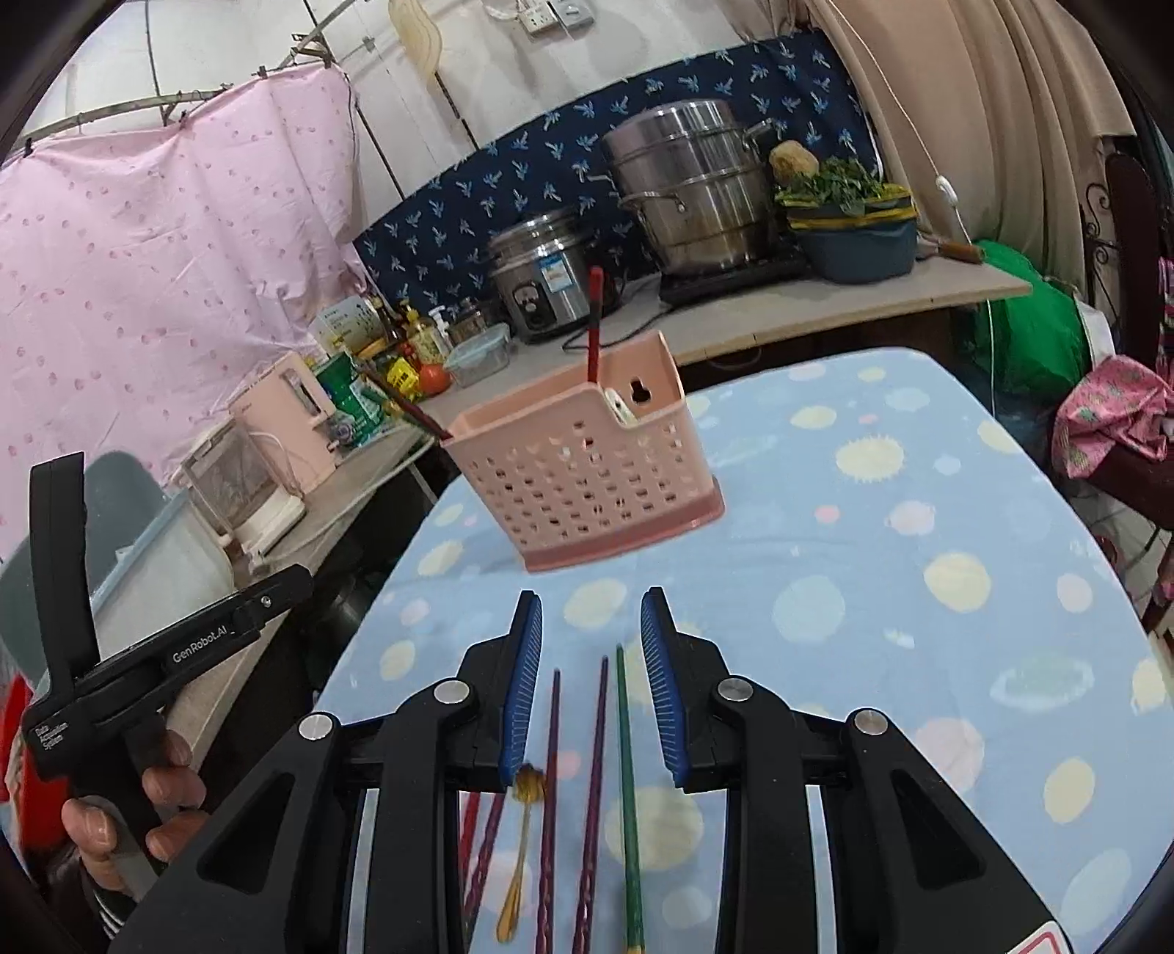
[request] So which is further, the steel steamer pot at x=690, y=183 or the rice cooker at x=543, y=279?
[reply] The rice cooker.
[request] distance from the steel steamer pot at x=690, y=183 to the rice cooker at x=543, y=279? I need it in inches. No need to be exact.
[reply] 14 inches.
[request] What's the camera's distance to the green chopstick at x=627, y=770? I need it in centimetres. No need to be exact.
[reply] 22 centimetres.
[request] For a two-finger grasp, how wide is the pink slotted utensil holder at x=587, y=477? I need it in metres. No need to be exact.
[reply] 0.18 metres.
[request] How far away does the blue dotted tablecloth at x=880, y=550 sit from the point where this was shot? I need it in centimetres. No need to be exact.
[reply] 26 centimetres.
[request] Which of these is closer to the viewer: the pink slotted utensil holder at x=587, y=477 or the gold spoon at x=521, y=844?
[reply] The gold spoon.
